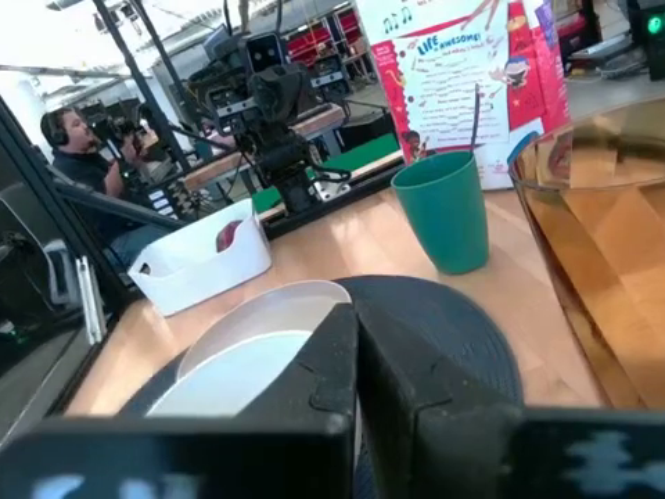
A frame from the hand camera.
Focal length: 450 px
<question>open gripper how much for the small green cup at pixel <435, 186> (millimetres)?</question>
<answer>The small green cup at pixel <435, 186> is roughly 69 mm across.</answer>
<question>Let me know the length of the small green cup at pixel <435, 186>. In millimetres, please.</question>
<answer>Physically, the small green cup at pixel <435, 186> is about 117 mm in length.</answer>
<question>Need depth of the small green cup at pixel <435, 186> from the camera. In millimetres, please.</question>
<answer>The small green cup at pixel <435, 186> is at a depth of 393 mm.</answer>
